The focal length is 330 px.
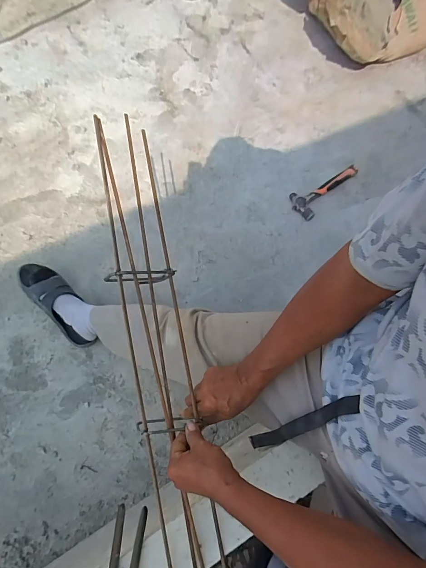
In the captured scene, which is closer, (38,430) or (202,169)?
(38,430)

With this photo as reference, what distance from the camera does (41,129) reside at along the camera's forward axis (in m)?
1.305

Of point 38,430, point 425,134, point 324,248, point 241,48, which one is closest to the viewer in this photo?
point 38,430

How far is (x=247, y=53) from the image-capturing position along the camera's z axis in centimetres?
144.0

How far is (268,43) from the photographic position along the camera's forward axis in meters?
1.452

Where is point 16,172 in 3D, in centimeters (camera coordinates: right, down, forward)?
(-67.5, -35.9, 124.1)

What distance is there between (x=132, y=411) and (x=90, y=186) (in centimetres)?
77.9

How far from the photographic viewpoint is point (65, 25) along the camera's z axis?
1488mm

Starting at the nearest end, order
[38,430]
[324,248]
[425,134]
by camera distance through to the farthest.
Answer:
1. [38,430]
2. [324,248]
3. [425,134]

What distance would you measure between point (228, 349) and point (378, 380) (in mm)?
305

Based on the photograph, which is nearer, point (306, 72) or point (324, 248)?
point (324, 248)

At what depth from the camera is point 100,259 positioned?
3.717ft

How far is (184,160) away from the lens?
4.190 feet

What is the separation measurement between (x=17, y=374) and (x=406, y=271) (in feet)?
3.472

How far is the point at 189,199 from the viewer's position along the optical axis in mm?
1213

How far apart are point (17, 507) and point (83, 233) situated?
0.852m

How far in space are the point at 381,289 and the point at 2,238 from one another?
1.177m

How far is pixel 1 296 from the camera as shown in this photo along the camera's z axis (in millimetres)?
1062

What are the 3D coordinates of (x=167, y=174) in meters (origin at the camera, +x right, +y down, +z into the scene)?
(-0.156, -0.358, 1.250)

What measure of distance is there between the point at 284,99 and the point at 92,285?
993mm

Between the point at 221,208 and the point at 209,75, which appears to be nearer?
the point at 221,208

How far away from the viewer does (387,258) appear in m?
0.354

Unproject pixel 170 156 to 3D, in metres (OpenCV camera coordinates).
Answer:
(-0.147, -0.428, 1.283)
